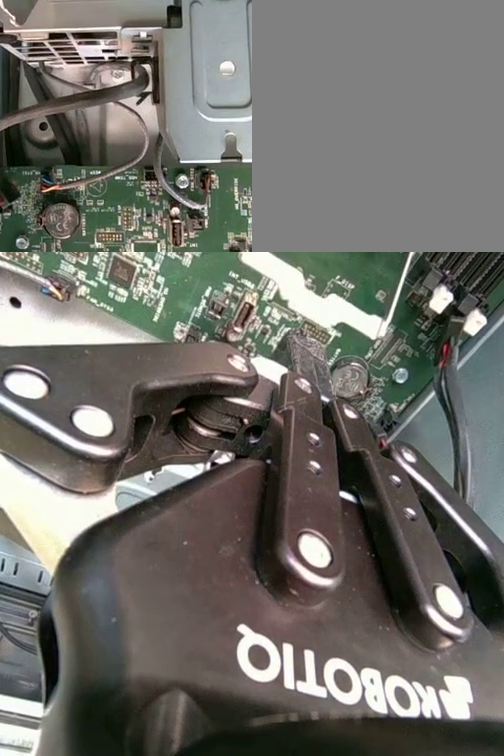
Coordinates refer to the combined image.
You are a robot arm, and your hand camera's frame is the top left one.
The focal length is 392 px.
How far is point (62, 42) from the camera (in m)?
0.182
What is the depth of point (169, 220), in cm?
22.2
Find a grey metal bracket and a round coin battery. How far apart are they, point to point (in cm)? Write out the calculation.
Grey metal bracket: at (224, 55), depth ≈ 15.0 cm
Round coin battery: at (58, 220), depth ≈ 22.4 cm
Difference in the image plane ≈ 11.2 cm
Depth difference = 22.4 − 15.0 = 7.4 cm
Straight-line distance = √(difference in the image plane² + depth difference²) = √(11.2² + 7.4²) = 13.4 cm
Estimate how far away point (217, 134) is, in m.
0.148
